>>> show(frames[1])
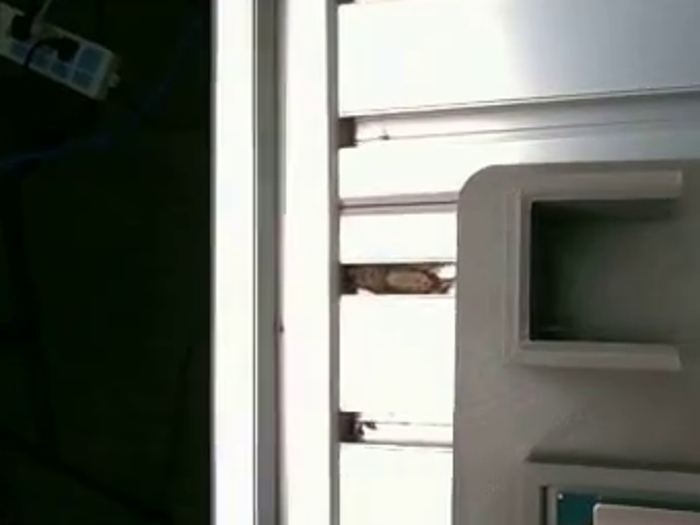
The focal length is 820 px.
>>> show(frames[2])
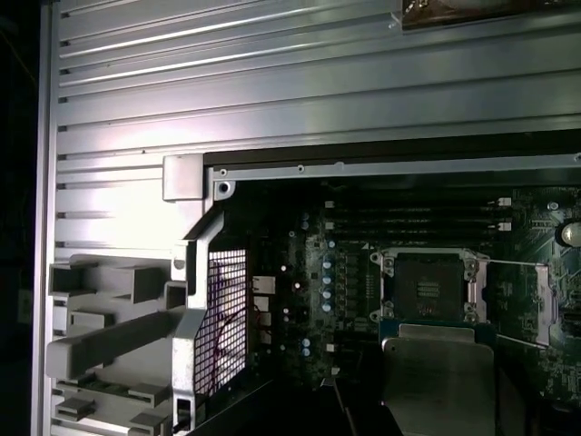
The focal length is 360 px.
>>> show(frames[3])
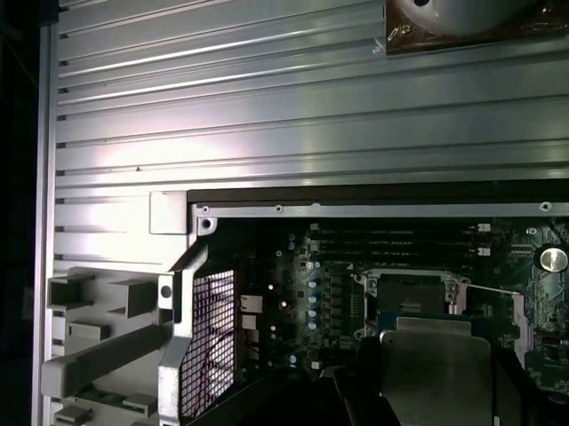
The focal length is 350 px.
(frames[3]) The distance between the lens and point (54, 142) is 457mm.
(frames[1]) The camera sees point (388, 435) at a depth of 184mm.
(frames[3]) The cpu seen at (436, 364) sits 146mm from the camera.
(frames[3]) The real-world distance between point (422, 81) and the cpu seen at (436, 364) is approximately 263mm.
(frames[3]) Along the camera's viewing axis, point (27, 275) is 1457mm out.
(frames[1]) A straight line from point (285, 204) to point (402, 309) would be 36mm long.
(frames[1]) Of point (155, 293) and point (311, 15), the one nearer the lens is point (311, 15).
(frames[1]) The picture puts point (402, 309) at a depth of 187mm.
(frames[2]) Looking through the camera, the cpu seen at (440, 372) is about 116mm away.
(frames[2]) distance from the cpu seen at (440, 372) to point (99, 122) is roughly 453mm
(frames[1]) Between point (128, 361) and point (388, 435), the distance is 886mm.
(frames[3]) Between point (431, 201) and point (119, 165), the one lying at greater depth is point (119, 165).
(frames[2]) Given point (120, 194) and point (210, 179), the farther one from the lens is point (120, 194).
